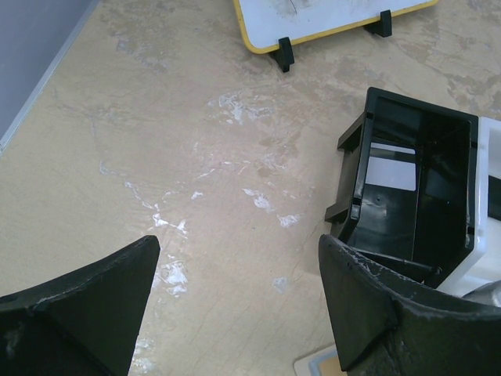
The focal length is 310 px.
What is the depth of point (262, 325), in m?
0.315
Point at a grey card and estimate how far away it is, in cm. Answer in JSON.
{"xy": [390, 171], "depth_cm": 36.8}
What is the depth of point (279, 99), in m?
0.382
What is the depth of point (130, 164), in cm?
34.4
